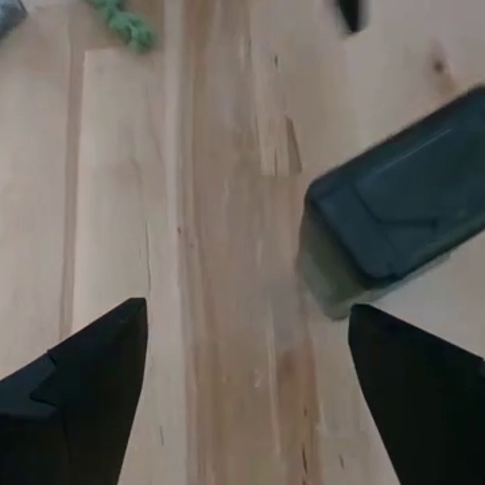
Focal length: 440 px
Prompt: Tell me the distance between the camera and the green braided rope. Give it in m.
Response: 0.22

